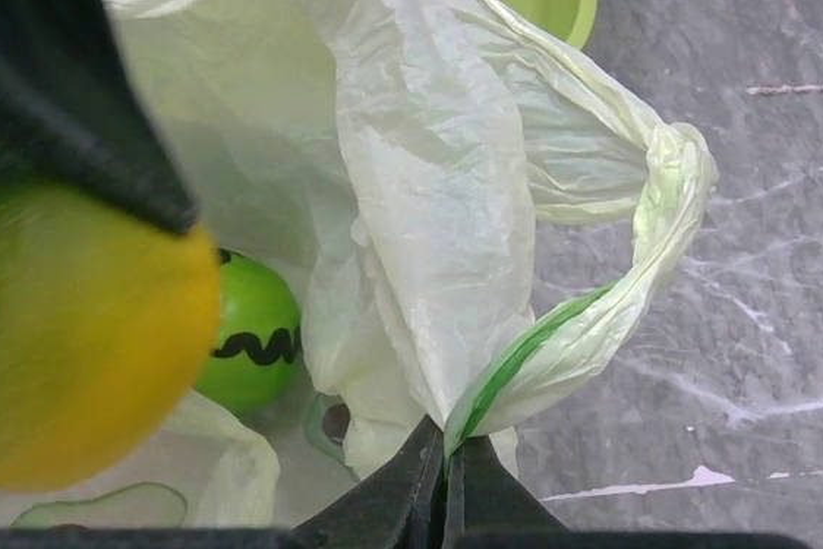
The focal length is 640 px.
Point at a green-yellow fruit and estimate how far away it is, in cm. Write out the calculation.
Position in the image: (32, 306)
Opposite edges: (32, 176), (32, 489)
Size in pixels = 489 − 176 = 313 px
True size ≈ 5.8 cm
Depth = focal length × true size ÷ size in pixels = 640 × 5.8 ÷ 313 = 11.9 cm
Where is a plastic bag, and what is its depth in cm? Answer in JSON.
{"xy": [385, 126], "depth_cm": 15.8}
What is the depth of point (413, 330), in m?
0.136
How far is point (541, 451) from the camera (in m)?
0.335
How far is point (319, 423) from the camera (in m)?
0.336
